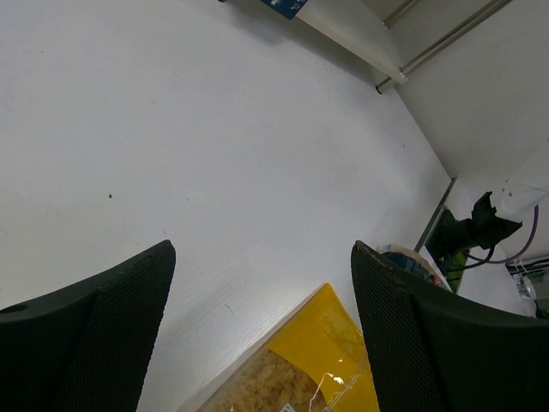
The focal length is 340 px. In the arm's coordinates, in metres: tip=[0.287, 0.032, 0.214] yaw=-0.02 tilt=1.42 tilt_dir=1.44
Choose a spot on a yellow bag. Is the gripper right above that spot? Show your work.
Yellow bag: pixel (317, 344)
Where the gripper would land: (130, 318)
Offset right in the image ~ 0.186 m
Offset up in the image ~ -0.009 m
Image right, in the arm's axes = (cos(yaw), sin(yaw)) = (cos(-0.02), sin(-0.02)) = (1.000, -0.020)
Image up, in the arm's axes = (-sin(yaw), cos(yaw)) = (0.020, 1.000)
Move = offset right * image right + offset up * image up = 0.186 * (1.000, -0.020) + (-0.009) * (0.020, 1.000) = (0.186, -0.013) m
Target = tip + move = (0.287, 0.032) + (0.186, -0.013) = (0.473, 0.019) m
Distance to move = sqrt(0.186**2 + (-0.013)**2) = 0.186 m
Lined up (within 0.02 m)? 0.186 >= 0.02, so no
